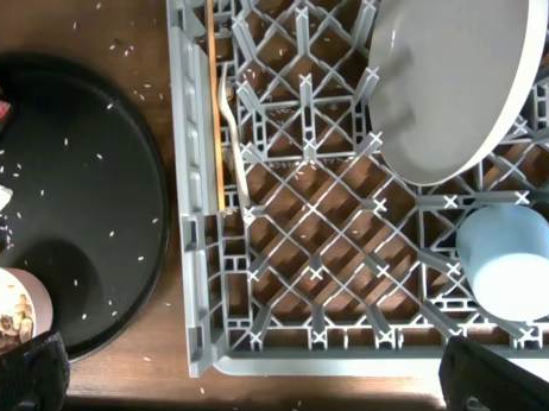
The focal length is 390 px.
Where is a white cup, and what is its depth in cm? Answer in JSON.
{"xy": [506, 245], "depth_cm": 29.2}
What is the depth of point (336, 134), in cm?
39.5
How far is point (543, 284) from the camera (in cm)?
27.8
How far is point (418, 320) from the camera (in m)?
0.39
